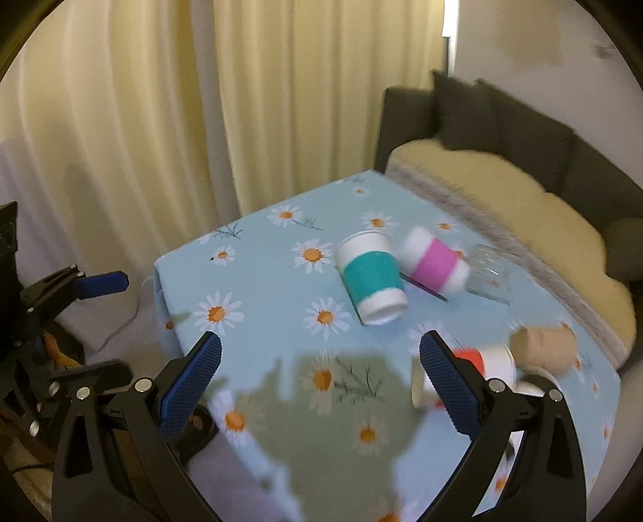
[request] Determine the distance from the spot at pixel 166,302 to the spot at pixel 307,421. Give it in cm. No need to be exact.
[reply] 24 centimetres.
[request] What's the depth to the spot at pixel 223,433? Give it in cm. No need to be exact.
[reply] 19 centimetres.
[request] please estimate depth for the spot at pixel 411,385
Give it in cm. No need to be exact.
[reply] 23 centimetres.
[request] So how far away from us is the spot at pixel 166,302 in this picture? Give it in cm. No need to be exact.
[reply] 29 centimetres.
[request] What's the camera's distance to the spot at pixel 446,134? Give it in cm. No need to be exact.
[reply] 74 centimetres.
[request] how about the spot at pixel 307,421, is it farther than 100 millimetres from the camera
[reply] Yes.
